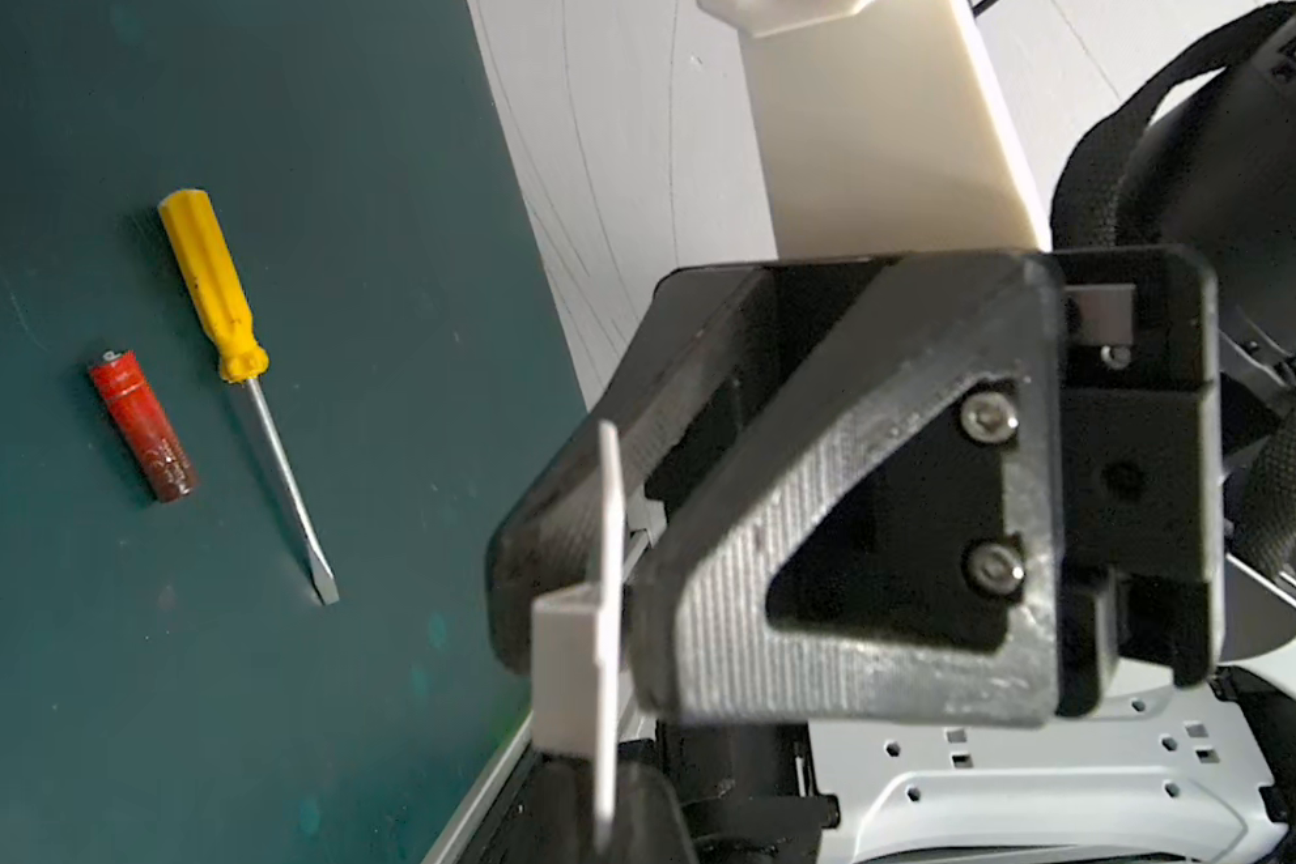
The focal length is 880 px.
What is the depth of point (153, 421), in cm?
27.9
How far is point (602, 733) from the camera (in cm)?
8.7
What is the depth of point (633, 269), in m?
0.70
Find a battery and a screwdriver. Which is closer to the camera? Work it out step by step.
Battery: pixel (115, 374), depth ≈ 27.2 cm
Screwdriver: pixel (186, 211), depth ≈ 31.4 cm
Compare the depths: 27.2 < 31.4
Answer: battery
